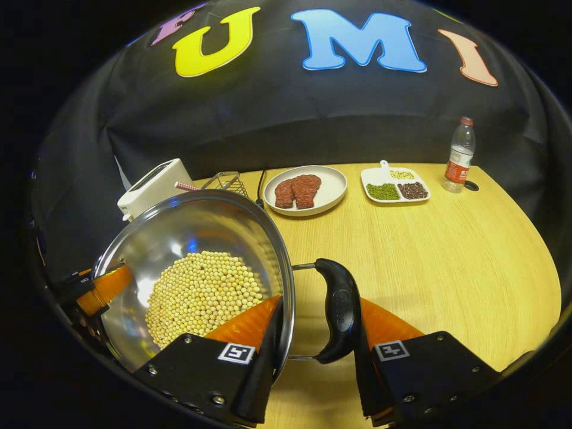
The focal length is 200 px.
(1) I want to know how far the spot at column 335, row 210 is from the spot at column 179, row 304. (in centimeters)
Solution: Approx. 35.3cm
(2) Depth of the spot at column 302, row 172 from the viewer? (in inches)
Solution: Approx. 20.9in
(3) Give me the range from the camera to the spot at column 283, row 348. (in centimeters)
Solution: Approx. 8.2cm
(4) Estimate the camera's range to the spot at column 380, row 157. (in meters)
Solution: Approx. 0.508m
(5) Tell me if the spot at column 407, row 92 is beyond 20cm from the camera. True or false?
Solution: True
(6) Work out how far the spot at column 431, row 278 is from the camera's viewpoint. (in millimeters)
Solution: Approx. 218mm
